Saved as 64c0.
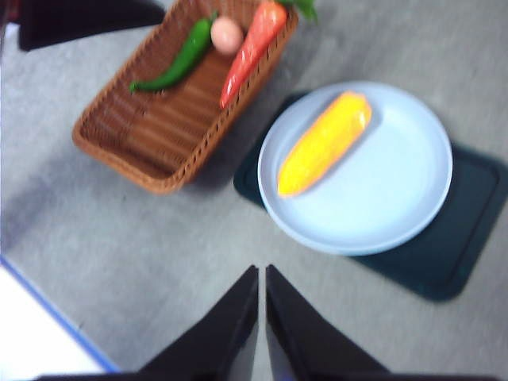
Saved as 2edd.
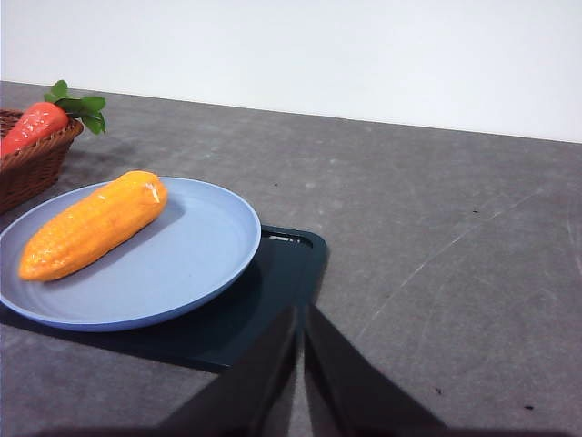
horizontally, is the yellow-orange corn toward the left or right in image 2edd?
left
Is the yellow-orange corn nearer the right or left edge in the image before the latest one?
right
